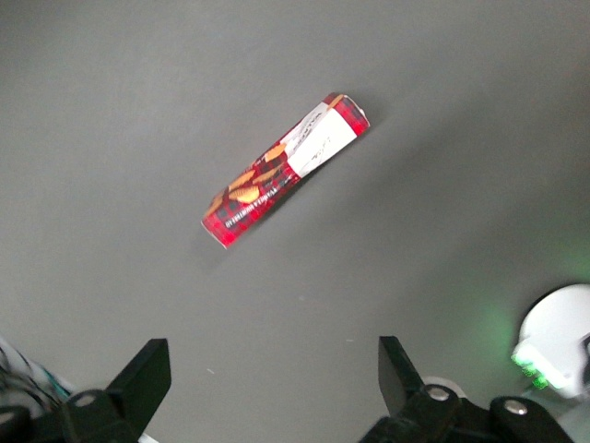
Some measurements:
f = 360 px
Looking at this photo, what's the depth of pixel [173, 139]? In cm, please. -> 45.9 centimetres
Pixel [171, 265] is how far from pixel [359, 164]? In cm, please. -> 30.3 centimetres
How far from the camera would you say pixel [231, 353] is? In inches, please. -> 22.7 inches
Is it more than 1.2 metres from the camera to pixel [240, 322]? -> no
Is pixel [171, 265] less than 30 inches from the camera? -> yes
